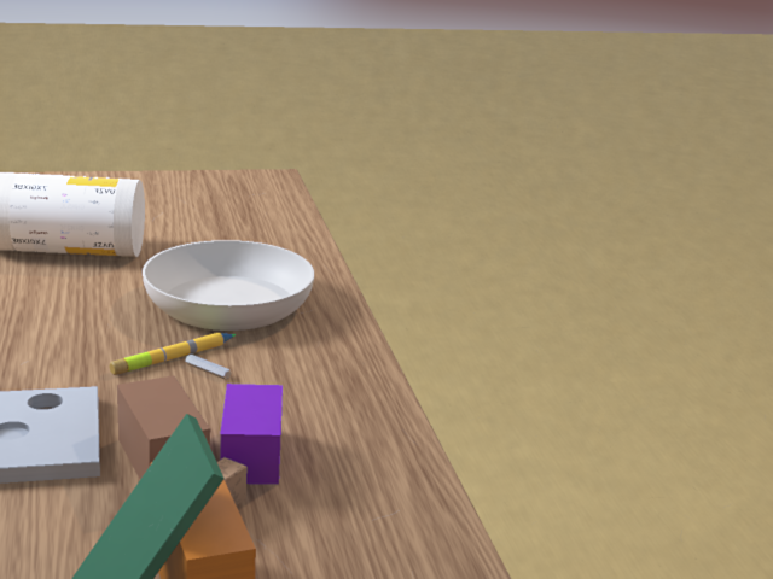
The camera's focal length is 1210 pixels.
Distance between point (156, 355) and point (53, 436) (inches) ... 5.0
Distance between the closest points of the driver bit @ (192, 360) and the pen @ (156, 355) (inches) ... 0.3
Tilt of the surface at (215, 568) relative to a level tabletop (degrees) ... 90
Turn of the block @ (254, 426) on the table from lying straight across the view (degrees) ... 87
